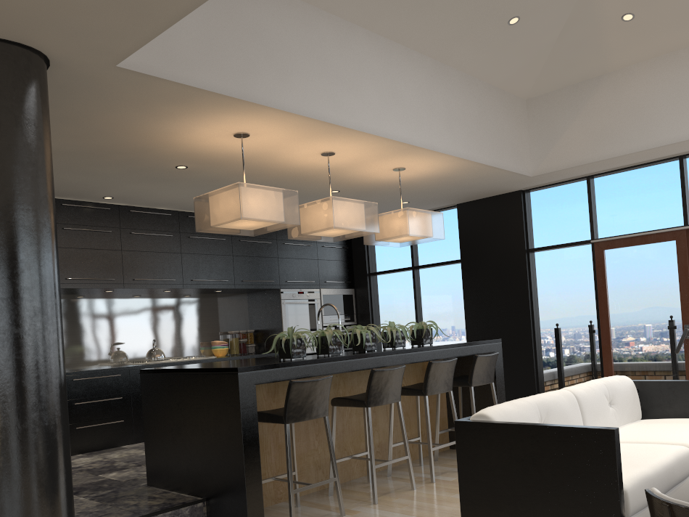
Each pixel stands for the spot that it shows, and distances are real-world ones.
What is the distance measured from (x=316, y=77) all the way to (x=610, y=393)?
2949 millimetres

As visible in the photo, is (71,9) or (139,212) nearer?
(71,9)

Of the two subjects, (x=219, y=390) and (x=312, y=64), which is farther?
(x=312, y=64)

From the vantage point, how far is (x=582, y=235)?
712 centimetres

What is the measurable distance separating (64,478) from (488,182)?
5.30 metres

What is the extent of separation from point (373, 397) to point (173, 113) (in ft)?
7.78

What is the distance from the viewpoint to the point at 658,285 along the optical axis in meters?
6.48

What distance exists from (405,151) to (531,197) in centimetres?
259

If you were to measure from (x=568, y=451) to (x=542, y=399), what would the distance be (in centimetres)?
76

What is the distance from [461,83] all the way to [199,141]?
2.56 m

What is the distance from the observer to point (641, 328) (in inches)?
258

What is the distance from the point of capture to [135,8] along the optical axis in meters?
2.97

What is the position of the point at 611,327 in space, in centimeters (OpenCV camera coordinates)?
(282, 73, 677)

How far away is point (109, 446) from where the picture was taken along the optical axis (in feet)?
20.7

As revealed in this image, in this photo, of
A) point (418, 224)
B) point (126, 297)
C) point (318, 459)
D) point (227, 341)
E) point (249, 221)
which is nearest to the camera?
point (249, 221)

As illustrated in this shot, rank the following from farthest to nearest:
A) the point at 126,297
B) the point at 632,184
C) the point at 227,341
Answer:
1. the point at 227,341
2. the point at 126,297
3. the point at 632,184

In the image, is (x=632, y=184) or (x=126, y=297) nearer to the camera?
(x=632, y=184)

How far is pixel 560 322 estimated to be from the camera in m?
7.23

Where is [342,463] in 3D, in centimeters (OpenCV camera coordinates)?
(-1, 168, 513)

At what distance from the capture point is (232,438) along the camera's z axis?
3825 mm

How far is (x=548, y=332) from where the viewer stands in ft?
24.0

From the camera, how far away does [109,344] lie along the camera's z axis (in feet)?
23.6

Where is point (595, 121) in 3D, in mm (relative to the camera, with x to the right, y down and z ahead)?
(2466, -1331, 6470)
